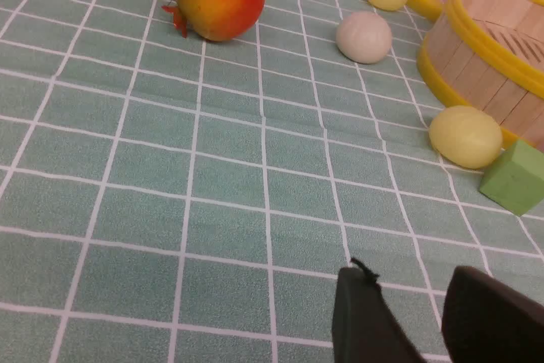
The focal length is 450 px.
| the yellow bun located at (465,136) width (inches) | 2.1 |
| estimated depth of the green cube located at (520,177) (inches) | 12.3 |
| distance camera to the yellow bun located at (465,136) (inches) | 13.1 |
